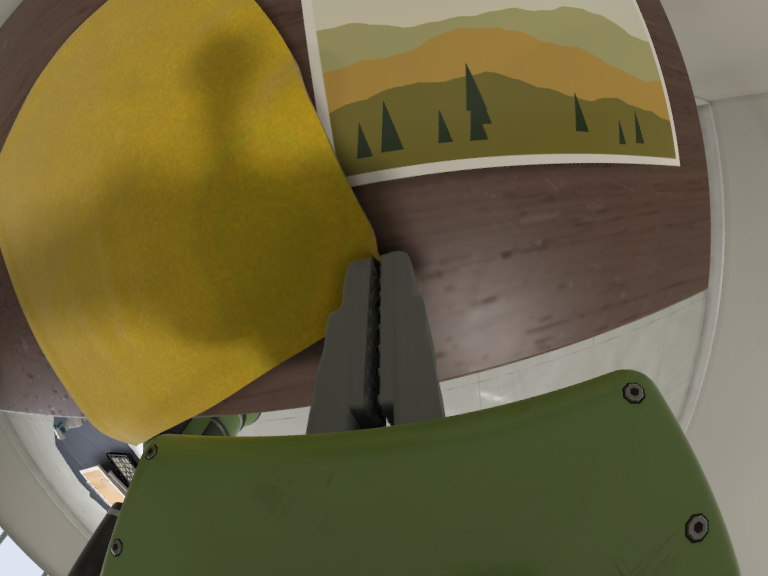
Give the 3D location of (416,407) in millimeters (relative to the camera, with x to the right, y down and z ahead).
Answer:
(7, 25, 62)

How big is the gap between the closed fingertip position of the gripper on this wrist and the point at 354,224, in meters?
0.025

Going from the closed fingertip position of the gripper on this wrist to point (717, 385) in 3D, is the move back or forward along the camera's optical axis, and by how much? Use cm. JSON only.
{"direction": "forward", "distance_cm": 83.5}

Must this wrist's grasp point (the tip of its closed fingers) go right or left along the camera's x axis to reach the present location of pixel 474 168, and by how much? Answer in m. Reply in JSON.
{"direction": "right", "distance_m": 0.039}

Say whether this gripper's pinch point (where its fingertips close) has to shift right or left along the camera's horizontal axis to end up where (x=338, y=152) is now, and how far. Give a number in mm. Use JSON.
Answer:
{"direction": "left", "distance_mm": 19}

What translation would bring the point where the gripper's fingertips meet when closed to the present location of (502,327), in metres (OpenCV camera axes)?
(0.059, 0.034, 0.001)

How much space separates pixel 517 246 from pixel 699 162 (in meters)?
0.171

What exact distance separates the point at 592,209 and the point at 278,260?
155 mm

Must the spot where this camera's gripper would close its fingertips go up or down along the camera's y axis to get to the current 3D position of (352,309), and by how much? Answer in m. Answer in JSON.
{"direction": "down", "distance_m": 0.021}

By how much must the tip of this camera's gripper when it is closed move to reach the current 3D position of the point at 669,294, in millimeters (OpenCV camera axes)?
(190, 19, 4)

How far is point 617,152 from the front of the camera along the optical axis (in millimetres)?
124

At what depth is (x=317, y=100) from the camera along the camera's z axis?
0.382 feet

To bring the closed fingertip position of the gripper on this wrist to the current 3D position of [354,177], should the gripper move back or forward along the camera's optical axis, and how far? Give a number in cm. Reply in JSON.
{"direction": "back", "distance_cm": 2.0}

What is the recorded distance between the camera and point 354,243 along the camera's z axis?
128 millimetres

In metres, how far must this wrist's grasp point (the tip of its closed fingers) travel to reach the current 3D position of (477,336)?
0.059

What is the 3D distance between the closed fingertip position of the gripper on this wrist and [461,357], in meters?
0.062

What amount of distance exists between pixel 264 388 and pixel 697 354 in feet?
7.032

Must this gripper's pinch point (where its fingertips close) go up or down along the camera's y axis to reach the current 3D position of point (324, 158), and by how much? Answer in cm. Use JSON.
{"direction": "up", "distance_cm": 3.8}

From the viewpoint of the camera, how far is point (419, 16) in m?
0.105

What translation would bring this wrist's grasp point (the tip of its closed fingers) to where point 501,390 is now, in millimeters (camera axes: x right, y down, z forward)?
(441, 399, 941)
